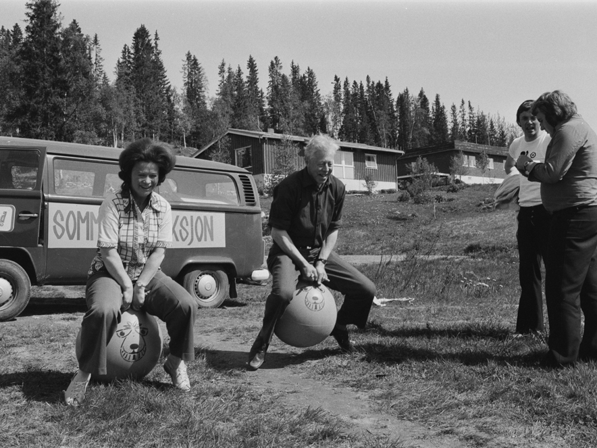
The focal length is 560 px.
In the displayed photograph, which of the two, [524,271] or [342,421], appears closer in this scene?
[342,421]

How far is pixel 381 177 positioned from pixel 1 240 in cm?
4196

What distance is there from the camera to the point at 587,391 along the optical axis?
3.80m

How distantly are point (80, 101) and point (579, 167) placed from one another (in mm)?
50738

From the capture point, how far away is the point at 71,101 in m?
49.1

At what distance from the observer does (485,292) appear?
944cm

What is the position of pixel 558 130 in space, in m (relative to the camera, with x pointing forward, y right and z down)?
(4.43, 2.06, -0.75)

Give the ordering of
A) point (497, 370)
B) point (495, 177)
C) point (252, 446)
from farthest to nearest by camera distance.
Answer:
point (495, 177) > point (497, 370) > point (252, 446)

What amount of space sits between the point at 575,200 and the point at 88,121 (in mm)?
50924

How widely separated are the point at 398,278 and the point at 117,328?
23.7ft

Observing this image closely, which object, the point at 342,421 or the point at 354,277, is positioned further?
the point at 354,277

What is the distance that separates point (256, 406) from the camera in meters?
3.96

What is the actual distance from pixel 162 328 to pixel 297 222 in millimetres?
2546

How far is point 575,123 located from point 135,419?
3894 mm

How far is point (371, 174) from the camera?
45360 millimetres

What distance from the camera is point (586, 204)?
4433 millimetres

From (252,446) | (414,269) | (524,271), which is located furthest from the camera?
(414,269)

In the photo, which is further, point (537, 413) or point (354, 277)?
point (354, 277)

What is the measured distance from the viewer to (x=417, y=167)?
4318cm

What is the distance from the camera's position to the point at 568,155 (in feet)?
14.2

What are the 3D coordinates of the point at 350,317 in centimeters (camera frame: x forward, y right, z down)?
(547, 51, 90)

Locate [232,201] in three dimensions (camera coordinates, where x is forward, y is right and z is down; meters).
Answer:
(9.72, -1.13, -0.39)

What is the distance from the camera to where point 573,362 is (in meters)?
4.42
